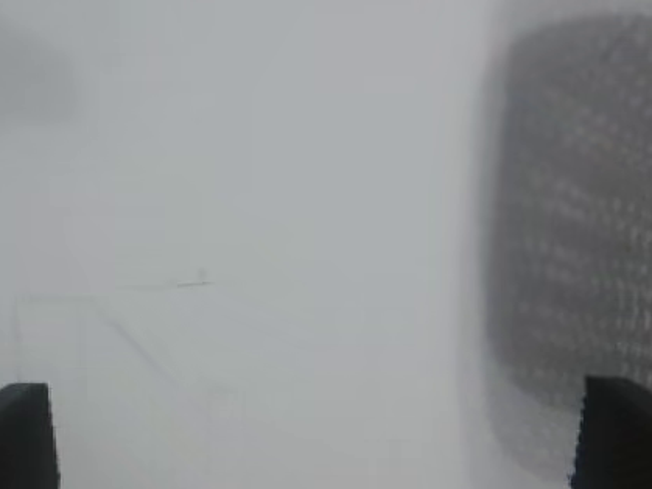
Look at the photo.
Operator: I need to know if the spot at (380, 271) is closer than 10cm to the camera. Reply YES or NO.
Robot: NO.
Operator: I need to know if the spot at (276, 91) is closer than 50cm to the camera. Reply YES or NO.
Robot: YES.
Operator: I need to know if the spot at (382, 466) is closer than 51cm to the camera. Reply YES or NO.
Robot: YES.
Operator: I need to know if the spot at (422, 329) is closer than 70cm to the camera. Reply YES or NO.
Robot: YES.
